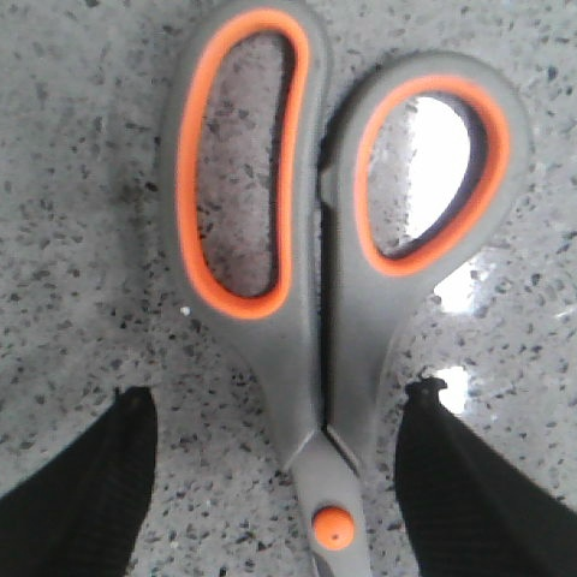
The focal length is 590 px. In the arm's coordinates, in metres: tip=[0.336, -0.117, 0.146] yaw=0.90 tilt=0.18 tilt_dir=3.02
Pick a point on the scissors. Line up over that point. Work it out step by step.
Scissors: pixel (320, 369)
Going straight down, the gripper lands at: (285, 383)
Error right in the picture ≈ 0.008 m
Error up in the picture ≈ 0.003 m
Picture right, in the arm's axes = (cos(yaw), sin(yaw)) = (cos(0.90), sin(0.90)) = (0.622, 0.783)
Picture up, in the arm's axes = (-sin(yaw), cos(yaw)) = (-0.783, 0.622)
Move = error right · picture right + error up · picture up = 0.008 · (0.622, 0.783) + 0.003 · (-0.783, 0.622) = (0.003, 0.008) m
Goal = tip + move = (0.336, -0.117) + (0.003, 0.008) = (0.339, -0.109) m
Length of the move = √(0.003² + 0.008²) = 0.009 m
Already lined up (within 0.02 m)? 0.009 < 0.02, so yes
